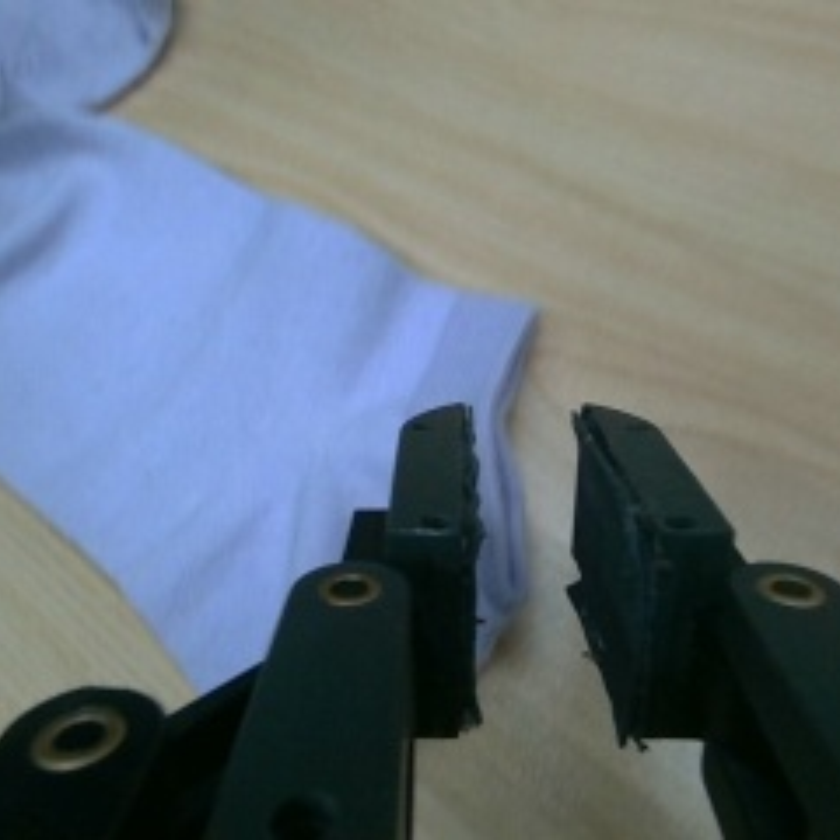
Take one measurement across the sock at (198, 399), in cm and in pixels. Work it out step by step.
Real size ≈ 8.9 cm
Endpoints: (116, 581), (286, 205)
Size in pixels = √((286 − 116)² + (581 − 205)²) = 413 px
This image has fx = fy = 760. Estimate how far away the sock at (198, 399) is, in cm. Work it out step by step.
Distance = focal length × real size / size in pixels = 760 × 8.9 / 413 = 16.4 cm
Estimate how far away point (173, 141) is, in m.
0.193
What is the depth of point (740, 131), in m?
0.170
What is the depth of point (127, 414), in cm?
15.5
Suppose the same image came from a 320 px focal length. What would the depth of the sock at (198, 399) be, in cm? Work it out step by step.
Distance = focal length × real size / size in pixels = 320 × 8.9 / 413 = 6.9 cm
